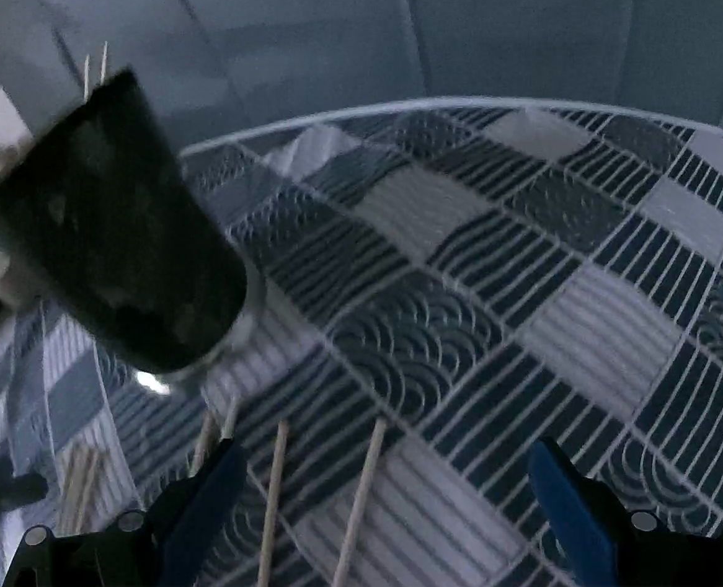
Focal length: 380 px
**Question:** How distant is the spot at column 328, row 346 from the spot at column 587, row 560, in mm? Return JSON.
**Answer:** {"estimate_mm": 166}

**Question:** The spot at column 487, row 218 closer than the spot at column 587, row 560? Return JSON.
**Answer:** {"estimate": false}

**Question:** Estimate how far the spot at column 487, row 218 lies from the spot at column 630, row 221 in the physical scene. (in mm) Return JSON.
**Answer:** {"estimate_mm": 106}

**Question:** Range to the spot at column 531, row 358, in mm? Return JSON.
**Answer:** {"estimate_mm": 175}

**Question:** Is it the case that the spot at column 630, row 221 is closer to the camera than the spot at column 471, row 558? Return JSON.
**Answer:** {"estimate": false}

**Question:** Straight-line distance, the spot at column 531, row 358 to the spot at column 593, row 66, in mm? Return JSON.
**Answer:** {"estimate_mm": 305}

